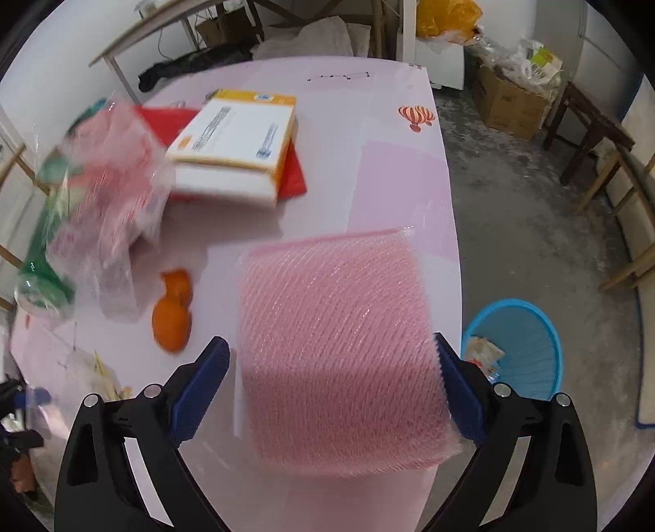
Input: Which one is deeper in the image, pixel <475, 397> or pixel <464, 248>?
Output: pixel <464, 248>
Input: Tell me the distance from the viewpoint to pixel <193, 348>. Roughly is fine.
Output: 128 mm
Input: closer one? pixel <251, 192> / pixel <320, 317>
Output: pixel <320, 317>
Input: I'd like to know how much farther pixel <420, 161> is than pixel <228, 375> from where the camera is. Roughly is fine.
Output: 54 mm
Input: Estimate the distance that separates pixel <475, 397> and pixel <193, 348>. Roughly is fine.
Output: 141 mm
Input: Give me the direct distance from pixel <251, 192> to pixel <464, 248>. Roughly is fine.
Output: 692 mm
